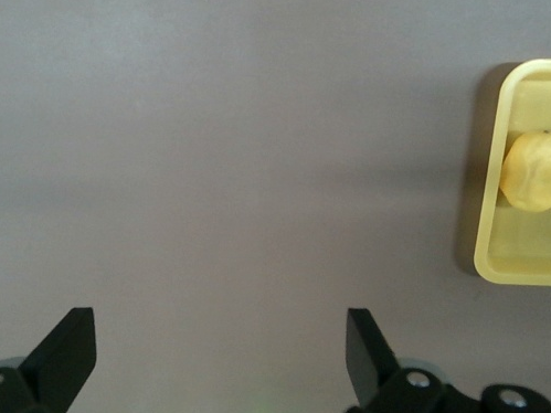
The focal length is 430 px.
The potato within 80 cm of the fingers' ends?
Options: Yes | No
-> Yes
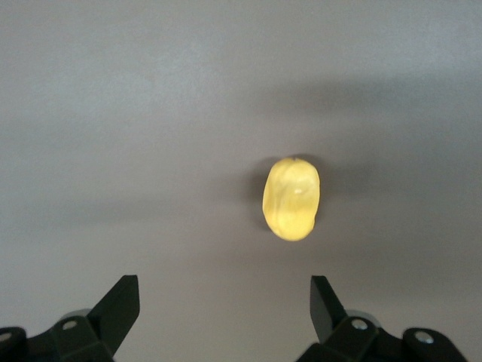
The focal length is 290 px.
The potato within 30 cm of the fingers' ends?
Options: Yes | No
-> Yes
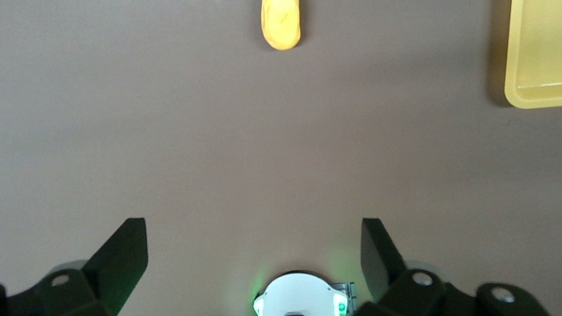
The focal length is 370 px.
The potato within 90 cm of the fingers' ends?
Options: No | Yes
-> Yes
